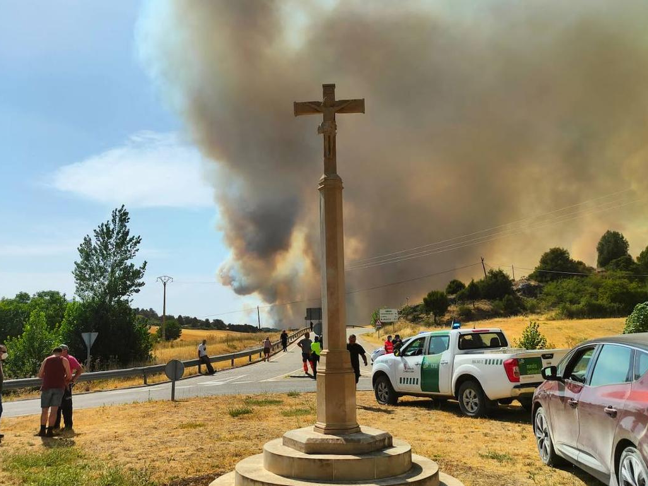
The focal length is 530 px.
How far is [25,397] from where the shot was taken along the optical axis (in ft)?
64.3

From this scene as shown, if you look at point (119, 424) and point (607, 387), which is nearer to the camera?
point (607, 387)

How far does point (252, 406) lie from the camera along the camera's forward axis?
1251 centimetres

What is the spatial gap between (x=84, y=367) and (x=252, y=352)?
1006 cm

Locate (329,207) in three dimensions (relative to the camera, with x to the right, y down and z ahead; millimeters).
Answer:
(64, -427, 6483)

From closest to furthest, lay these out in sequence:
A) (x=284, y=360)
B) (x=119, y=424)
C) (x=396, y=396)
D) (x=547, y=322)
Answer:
(x=119, y=424), (x=396, y=396), (x=284, y=360), (x=547, y=322)

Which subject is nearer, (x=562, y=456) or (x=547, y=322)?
(x=562, y=456)

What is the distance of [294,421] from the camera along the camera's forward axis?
33.8 ft

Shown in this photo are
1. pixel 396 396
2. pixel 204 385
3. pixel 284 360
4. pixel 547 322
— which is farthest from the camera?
pixel 547 322

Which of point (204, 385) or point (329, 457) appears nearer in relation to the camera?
point (329, 457)

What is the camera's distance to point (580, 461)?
220 inches

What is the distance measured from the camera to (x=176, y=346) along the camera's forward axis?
50.8 meters

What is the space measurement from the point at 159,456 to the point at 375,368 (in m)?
7.23

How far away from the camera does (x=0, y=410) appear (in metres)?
9.18

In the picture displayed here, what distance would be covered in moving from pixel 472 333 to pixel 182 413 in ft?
22.0

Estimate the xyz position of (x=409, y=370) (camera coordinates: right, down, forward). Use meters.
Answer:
(2.03, 3.03, 12.76)

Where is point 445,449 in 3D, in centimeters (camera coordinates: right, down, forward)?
(181, 309, 804)

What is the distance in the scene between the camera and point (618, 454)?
4689 mm

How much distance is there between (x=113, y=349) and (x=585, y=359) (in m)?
31.0

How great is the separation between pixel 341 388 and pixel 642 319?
19183 mm

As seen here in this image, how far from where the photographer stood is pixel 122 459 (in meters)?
7.40

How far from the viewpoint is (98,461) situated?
7226mm

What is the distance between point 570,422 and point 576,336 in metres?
38.5
